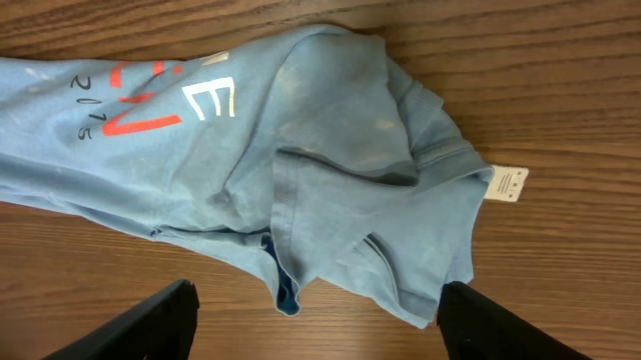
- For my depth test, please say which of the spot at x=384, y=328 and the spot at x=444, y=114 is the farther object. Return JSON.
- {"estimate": "spot at x=384, y=328"}
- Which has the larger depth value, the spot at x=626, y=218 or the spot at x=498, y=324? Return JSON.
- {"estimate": "spot at x=626, y=218"}
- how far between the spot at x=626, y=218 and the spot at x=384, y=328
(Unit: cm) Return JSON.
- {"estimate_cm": 20.8}
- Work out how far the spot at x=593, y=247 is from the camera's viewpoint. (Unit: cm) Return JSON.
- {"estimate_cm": 23.7}
